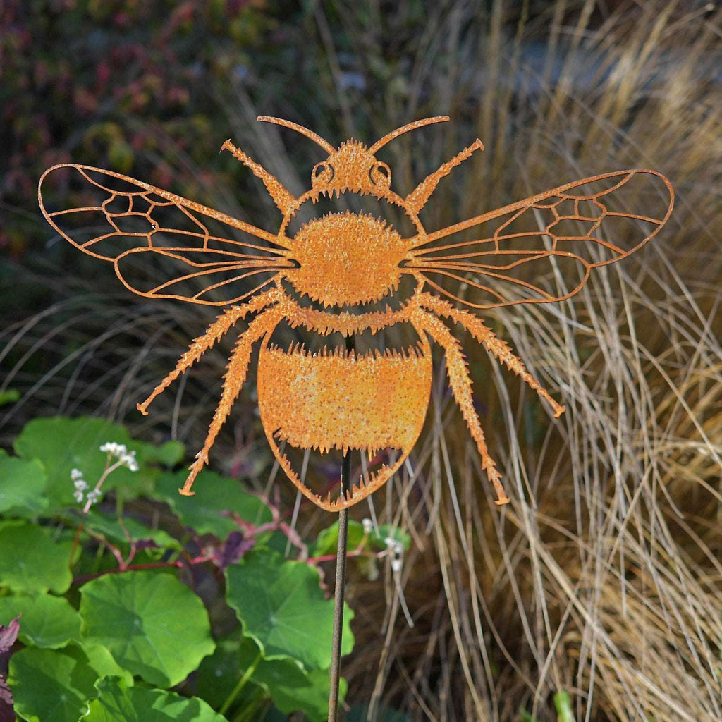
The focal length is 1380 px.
In this image, which is closer: the green nasturtium leaf at <83, 455> or the metal bee sculpture?
=> The metal bee sculpture.
How long is the green nasturtium leaf at <83, 455> physically?
=> About 8.3 cm.
The length of the metal bee sculpture is what?
=> About 24.6 cm.
